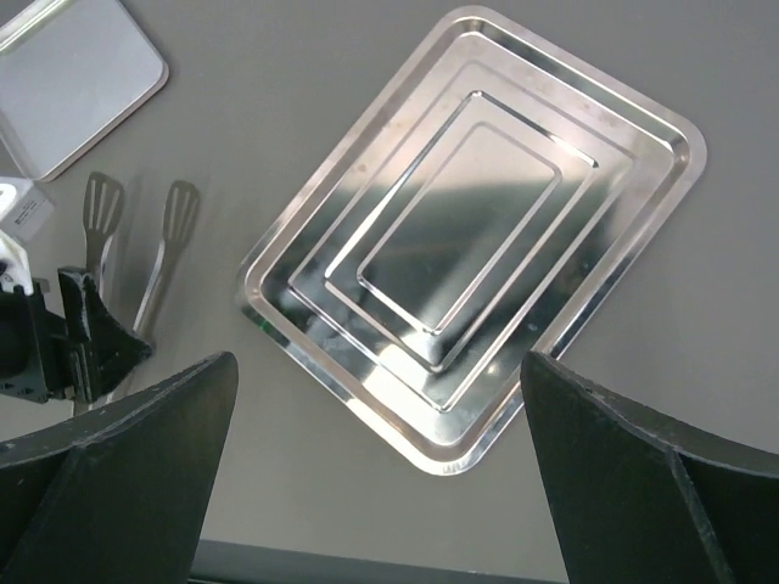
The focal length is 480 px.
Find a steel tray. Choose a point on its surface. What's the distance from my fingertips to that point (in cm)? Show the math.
Where the fingertips would meet: at (377, 360), depth ~ 14.9 cm
Steel tray: at (477, 213), depth ~ 40.2 cm
Ahead = object depth - fingertip depth = 40.2 - 14.9 = 25.3 cm
Right of the fingertips ~ 7.8 cm
Down from the fingertips ~ -9.0 cm
Distance = sqrt(ahead**2 + right**2 + down**2) = sqrt(25.3**2 + 7.8**2 + (-9.0)**2) = 28.0 cm
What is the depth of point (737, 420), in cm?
34.4
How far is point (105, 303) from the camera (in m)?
0.449
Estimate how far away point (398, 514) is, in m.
0.374
